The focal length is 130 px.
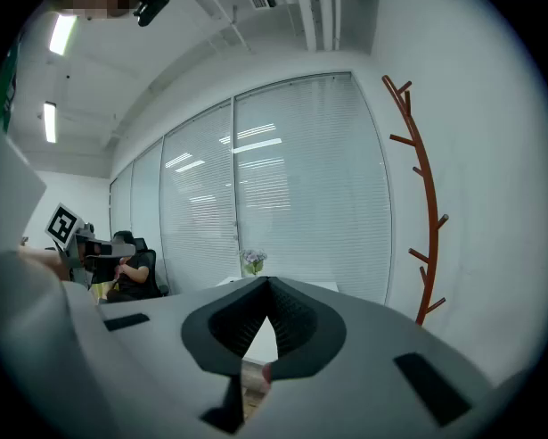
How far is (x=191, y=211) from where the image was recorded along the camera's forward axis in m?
1.165

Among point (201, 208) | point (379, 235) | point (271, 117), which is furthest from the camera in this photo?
point (201, 208)

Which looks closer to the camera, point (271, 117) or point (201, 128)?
point (271, 117)

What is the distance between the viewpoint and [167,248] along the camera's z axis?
129.4 centimetres

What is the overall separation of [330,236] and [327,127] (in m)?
0.776

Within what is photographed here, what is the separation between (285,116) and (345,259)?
45.08 inches

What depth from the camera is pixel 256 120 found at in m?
0.978

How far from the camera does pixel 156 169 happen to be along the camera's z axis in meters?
1.376

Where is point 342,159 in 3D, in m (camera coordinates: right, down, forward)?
(0.463, -0.402, 0.801)

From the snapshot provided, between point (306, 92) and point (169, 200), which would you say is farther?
point (169, 200)

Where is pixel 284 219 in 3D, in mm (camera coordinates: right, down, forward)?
(74, 3, 924)

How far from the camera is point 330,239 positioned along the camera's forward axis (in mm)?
836

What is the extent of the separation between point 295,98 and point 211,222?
1273mm

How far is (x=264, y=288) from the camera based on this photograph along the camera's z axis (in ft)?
0.333

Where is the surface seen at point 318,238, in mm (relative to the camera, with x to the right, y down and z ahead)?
(293, 127, 858)

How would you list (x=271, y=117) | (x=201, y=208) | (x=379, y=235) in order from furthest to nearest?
(x=201, y=208) → (x=271, y=117) → (x=379, y=235)

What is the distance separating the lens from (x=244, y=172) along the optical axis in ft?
3.314

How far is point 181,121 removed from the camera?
1220 mm

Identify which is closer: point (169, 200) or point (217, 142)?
point (217, 142)

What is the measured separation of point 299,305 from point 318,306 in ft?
0.040

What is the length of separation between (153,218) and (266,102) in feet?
6.074

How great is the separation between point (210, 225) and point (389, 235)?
1.351m

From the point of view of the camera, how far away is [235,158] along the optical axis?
3.391ft
